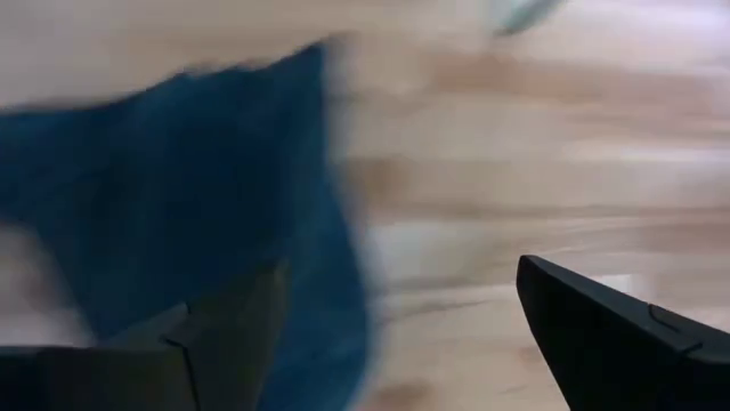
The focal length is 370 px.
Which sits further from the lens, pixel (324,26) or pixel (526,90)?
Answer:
pixel (526,90)
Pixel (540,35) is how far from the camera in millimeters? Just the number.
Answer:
287
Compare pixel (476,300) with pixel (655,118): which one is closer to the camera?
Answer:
pixel (476,300)
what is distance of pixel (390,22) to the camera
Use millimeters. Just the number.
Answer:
254
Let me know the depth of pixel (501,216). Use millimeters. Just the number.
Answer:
265
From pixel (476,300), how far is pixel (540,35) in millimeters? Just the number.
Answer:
211
